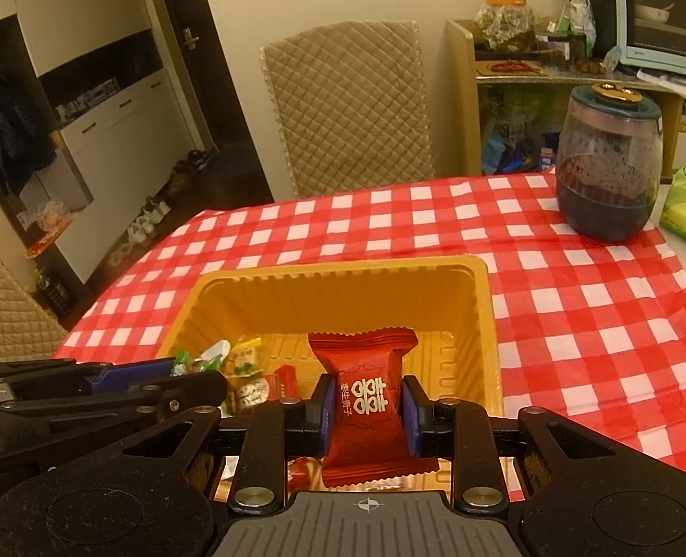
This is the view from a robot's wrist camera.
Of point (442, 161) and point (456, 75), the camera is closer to point (456, 75).
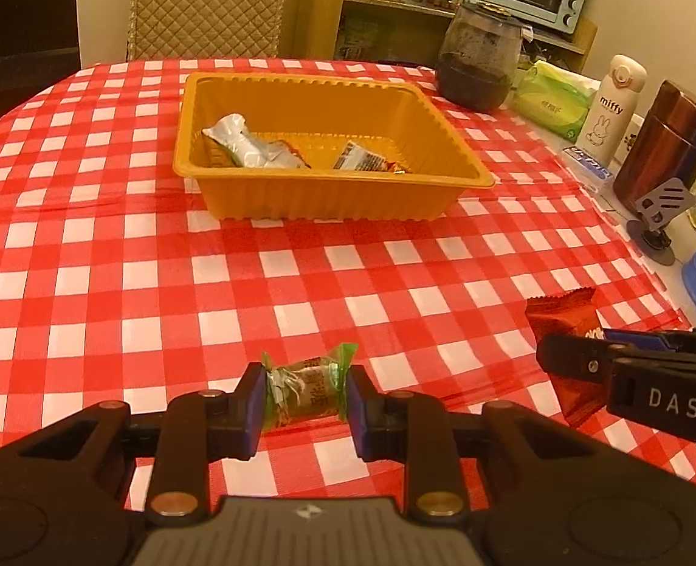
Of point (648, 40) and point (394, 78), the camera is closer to point (394, 78).
